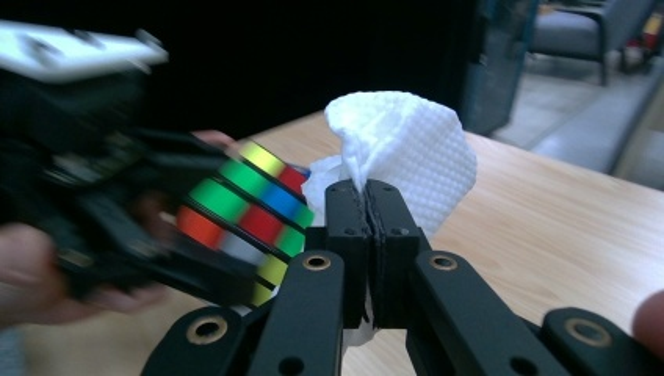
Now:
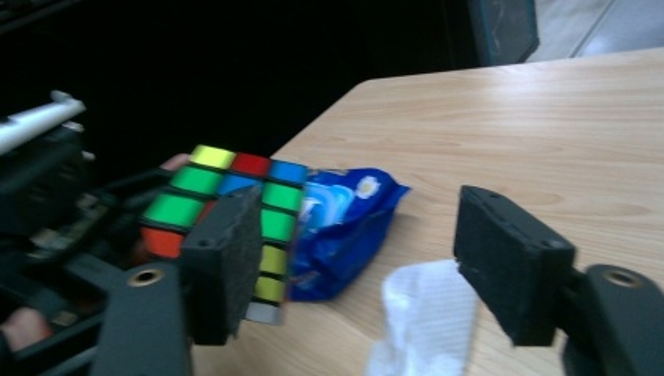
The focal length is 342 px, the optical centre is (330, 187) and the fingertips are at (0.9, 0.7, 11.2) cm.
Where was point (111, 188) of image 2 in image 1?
[144, 136]
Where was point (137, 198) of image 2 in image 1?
[165, 157]
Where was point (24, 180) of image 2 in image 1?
[85, 105]
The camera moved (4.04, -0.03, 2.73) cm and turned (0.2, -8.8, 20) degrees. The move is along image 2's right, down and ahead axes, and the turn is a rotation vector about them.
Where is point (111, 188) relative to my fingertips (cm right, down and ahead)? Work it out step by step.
Same point in image 1: (144, 136)
Lens distortion: small
Without the rotation = (144, 136) rotated by (-0.2, 8.8, -20) degrees = (201, 194)
Parallax in x = 201 − 111 = 90 px
Pixels from centre = 201 − 330 = -129 px
Depth = (focal length × move right − pixels from centre × move ahead) / parallax = (342 × 4.04 − (-129) × 2.73) / 90 = (1381.68 − (-352.17)) / 90 = 1733.85 / 90 = 19.3 cm
Right of the camera = (x − centre x) × depth / focal length = (111 − 330) × 19.3 / 342 = -12.4 cm
Down from the camera = (y − centre y) × depth / focal length = (188 − 187) × 19.3 / 342 = 0.1 cm
Offset = (right, down, depth) − fingertips = (-12.4, 0.1, 19.3) − (0.9, 0.7, 11.2) = (-13.3, -0.6, 8.1) cm
Between the fingers? no
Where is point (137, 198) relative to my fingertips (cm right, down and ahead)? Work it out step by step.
Same point in image 1: (165, 157)
Lens distortion: small
Without the rotation = (165, 157) rotated by (-0.2, 8.8, -20) degrees = (225, 206)
Parallax in x = 225 − 137 = 88 px
Pixels from centre = 225 − 330 = -105 px
Depth = (focal length × move right − pixels from centre × move ahead) / parallax = (342 × 4.04 − (-105) × 2.73) / 88 = (1381.68 − (-286.65)) / 88 = 1668.33 / 88 = 19.0 cm
Right of the camera ≈ -10.9 cm
Down from the camera ≈ 0.6 cm
Offset = (right, down, depth) − fingertips = (-10.9, 0.6, 19.0) − (0.9, 0.7, 11.2) = (-11.8, -0.1, 7.8) cm
Between the fingers? no
